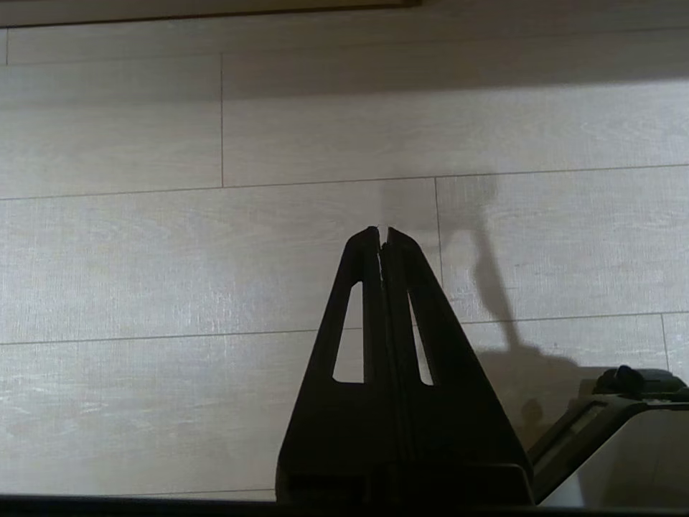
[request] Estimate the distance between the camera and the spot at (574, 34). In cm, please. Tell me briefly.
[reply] Somewhere near 64.9 centimeters.
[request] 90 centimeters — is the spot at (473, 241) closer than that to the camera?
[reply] yep
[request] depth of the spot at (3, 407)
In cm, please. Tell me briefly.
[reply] I'd estimate 59.9 centimeters.
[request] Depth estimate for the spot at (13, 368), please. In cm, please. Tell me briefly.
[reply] Its depth is about 60.6 centimeters.
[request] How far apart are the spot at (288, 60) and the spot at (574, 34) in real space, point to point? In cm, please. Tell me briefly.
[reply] Roughly 39.7 centimeters in a straight line.
